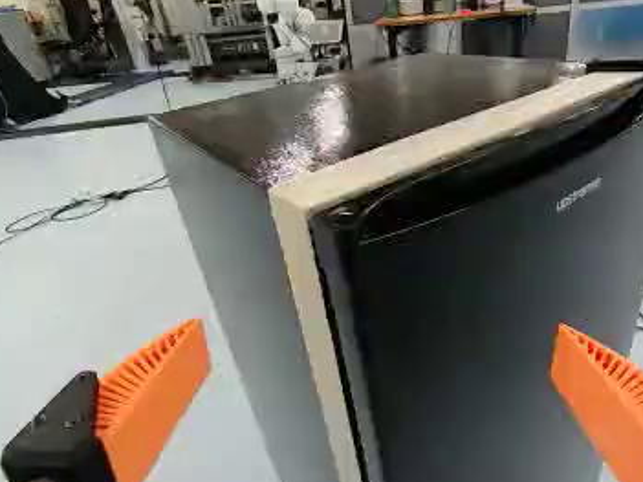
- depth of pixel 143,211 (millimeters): 2550
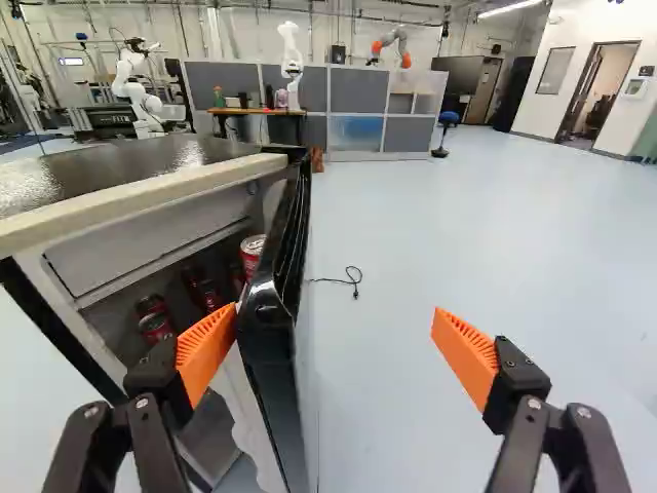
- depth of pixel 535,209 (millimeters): 2519
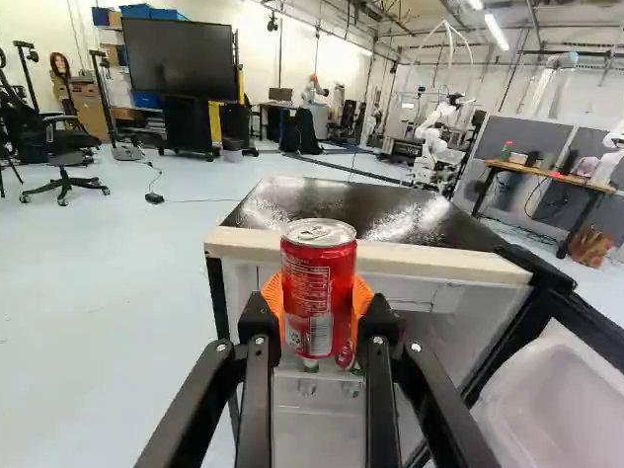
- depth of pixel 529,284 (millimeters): 304
